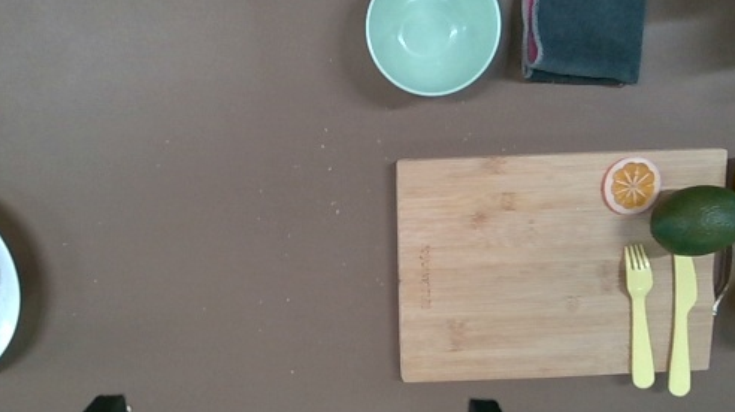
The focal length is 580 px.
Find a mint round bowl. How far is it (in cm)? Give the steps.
Pixel: (432, 27)
Endpoints: (366, 26), (501, 26)
Apparent size = 501 − 366 = 135 px
Physical size ≈ 11.9 cm
Depth = focal length × physical size ÷ apparent size = 580 × 11.9 ÷ 135 = 51.1 cm
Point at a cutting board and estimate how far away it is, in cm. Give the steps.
Pixel: (511, 241)
Endpoints: (559, 153), (567, 376)
Apparent size = √((567 − 559)² + (376 − 153)²) = 223 px
Physical size ≈ 23.9 cm
Depth = focal length × physical size ÷ apparent size = 580 × 23.9 ÷ 223 = 62.2 cm
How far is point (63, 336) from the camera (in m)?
0.628
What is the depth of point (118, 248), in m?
0.609
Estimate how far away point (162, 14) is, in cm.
56.3
